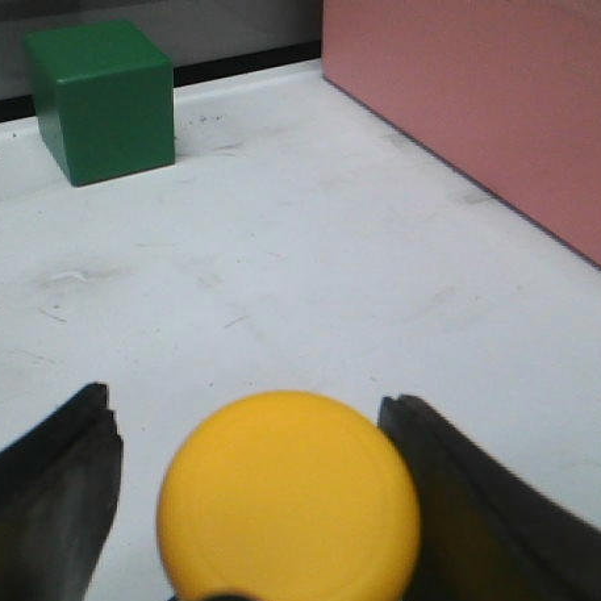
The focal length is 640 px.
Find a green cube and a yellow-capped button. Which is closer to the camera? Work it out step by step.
Green cube: at (100, 78), depth ~ 25.4 cm
Yellow-capped button: at (289, 512), depth ~ 9.1 cm
Comparison: 9.1 < 25.4
Closer to the camera: yellow-capped button
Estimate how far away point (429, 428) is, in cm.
9.9
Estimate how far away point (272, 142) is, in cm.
31.6
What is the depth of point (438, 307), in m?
0.236
